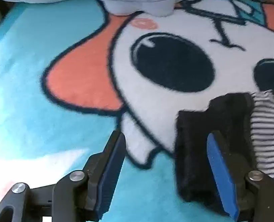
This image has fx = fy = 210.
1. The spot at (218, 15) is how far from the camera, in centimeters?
Estimated at 27.5 cm.
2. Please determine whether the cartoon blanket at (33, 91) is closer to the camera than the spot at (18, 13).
Yes.
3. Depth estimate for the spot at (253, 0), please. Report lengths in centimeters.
I'd say 29.6 cm.
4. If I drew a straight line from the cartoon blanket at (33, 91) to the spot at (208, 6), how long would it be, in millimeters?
Best guess: 282 mm.
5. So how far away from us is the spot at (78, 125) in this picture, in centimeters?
Roughly 20.9 cm from the viewpoint.
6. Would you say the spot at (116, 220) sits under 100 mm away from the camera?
No.
